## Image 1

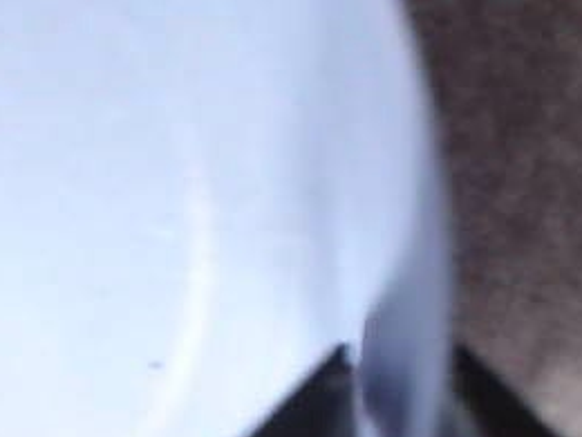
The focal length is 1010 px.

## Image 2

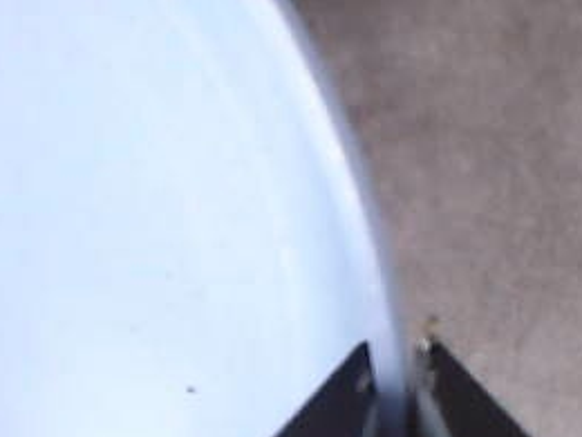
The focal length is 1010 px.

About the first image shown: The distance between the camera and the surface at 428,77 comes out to 13 cm.
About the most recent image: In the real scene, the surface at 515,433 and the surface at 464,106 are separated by 20 cm, point to point.
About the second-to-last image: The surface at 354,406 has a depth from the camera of 11 cm.
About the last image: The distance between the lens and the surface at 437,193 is 29 cm.
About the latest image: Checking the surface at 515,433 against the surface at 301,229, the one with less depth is the surface at 515,433.
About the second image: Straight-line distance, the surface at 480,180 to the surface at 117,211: 15 cm.
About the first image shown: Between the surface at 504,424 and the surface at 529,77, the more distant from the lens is the surface at 529,77.
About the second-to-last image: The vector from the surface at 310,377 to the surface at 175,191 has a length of 4 cm.
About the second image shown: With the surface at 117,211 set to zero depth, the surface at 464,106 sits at 13 cm.
